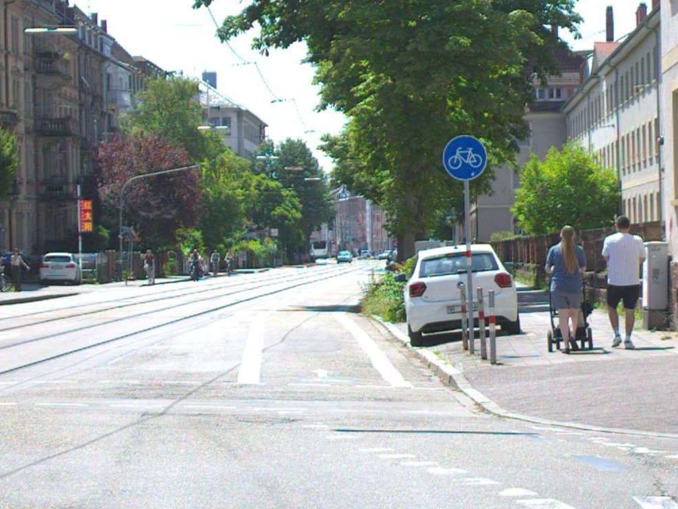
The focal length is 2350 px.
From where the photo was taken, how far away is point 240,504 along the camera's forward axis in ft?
44.5

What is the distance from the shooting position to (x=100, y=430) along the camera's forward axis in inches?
762

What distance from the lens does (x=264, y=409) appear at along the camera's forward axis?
72.8ft

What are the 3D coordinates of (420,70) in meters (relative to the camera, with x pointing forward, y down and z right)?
(51.96, -4.02, 1.80)

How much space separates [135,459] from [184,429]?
2.78 m

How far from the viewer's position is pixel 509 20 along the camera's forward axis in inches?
2029

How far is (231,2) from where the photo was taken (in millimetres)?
61092

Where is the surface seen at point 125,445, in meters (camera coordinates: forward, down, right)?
(18.07, 1.46, -1.64)

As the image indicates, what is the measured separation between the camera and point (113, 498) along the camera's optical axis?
14103 mm

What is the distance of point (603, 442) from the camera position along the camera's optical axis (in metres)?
18.7

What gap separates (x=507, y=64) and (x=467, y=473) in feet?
120

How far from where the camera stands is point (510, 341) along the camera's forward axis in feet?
110

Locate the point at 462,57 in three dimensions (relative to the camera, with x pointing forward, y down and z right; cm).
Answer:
(5145, -428, 270)

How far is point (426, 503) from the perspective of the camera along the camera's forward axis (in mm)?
13937

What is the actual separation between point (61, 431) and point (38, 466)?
312 centimetres

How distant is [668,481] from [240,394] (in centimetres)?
976
